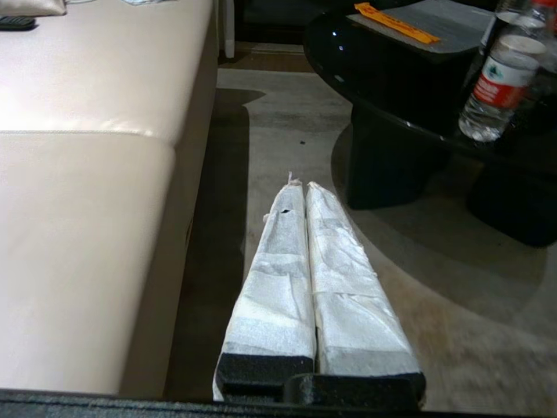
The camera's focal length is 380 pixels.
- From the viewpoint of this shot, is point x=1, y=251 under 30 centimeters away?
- no
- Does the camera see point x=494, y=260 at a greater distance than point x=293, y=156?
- no
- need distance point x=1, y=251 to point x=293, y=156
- roughly 101.6 centimeters
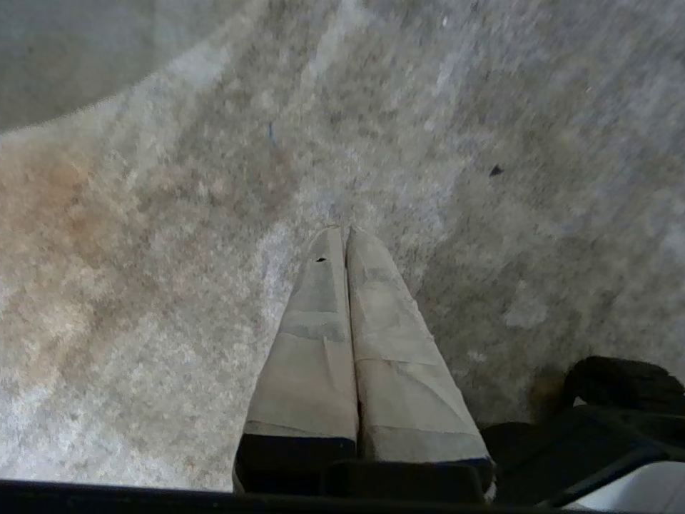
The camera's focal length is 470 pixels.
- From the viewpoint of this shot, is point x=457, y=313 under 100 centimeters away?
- yes
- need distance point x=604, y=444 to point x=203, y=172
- roughly 45.1 centimeters
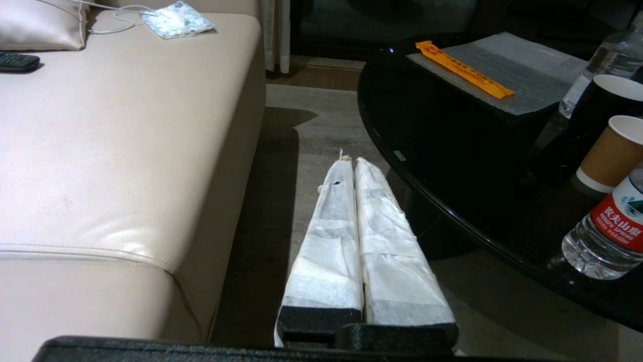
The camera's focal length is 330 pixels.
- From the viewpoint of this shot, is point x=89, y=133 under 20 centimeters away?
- no
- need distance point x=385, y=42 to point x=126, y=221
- roughly 169.6 centimeters
